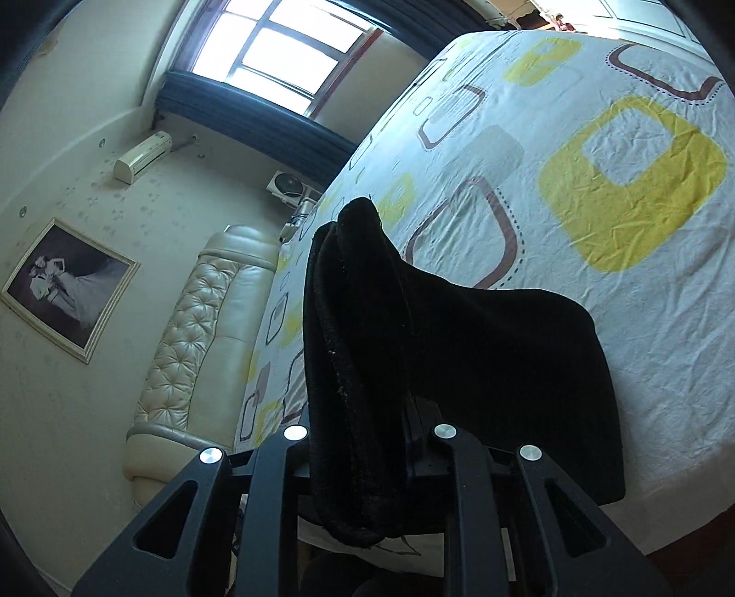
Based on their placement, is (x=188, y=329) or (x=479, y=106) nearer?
(x=479, y=106)

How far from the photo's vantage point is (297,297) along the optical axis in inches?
44.42

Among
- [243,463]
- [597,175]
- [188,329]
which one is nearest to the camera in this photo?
[243,463]

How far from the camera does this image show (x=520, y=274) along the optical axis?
11.76 inches

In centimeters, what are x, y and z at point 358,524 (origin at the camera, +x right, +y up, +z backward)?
(-0.4, -5.9, -6.2)

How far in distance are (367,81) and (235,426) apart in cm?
309.6

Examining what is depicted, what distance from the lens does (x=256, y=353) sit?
141.4cm

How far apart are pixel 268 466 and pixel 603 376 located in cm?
22.6

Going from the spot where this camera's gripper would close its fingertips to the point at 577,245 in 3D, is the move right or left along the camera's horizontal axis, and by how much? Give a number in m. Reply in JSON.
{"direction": "right", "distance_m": 0.218}

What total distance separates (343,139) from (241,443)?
9.349 feet

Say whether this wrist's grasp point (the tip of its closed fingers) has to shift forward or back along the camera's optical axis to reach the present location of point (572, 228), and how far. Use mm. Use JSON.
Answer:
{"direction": "forward", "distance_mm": 121}

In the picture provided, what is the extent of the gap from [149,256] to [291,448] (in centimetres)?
234.4

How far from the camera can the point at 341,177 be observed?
140.3cm

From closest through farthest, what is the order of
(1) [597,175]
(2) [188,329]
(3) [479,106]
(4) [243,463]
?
1. (4) [243,463]
2. (1) [597,175]
3. (3) [479,106]
4. (2) [188,329]

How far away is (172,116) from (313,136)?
1.80 m

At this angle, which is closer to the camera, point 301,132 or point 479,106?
point 479,106

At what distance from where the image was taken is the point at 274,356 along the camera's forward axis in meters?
1.11

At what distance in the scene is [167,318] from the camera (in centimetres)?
153.9

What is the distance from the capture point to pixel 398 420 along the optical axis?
0.287 feet

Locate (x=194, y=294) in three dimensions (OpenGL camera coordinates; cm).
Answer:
(-113.2, 9.5, -154.8)

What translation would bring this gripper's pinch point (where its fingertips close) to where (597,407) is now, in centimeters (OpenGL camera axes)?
(16.6, -3.6, -2.3)

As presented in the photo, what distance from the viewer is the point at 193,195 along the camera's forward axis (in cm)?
212.2

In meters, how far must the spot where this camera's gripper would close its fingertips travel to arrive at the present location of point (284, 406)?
0.77

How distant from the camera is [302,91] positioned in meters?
2.26

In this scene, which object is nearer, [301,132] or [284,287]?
[284,287]

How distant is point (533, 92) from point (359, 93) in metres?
2.65

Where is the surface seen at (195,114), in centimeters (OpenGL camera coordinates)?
(-192.8, 211.9, -206.6)
